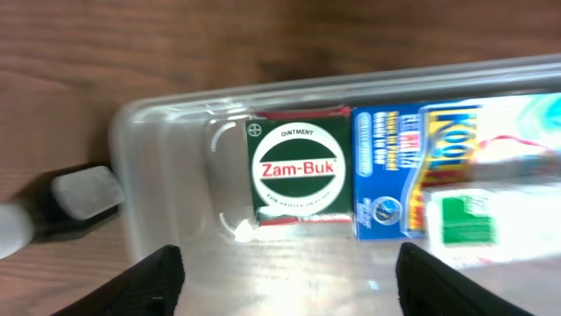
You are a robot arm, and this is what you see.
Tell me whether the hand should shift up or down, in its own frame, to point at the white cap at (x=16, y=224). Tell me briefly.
Move the gripper down.
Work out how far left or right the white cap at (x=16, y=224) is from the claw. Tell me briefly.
Best guess: 15 cm left.
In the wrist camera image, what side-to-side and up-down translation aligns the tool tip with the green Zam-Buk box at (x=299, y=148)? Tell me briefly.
It needs 1 cm right and 0 cm up.
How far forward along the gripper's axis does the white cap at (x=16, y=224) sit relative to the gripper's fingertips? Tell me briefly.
5 cm in the pointing direction.
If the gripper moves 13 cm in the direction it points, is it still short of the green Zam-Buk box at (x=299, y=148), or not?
No.
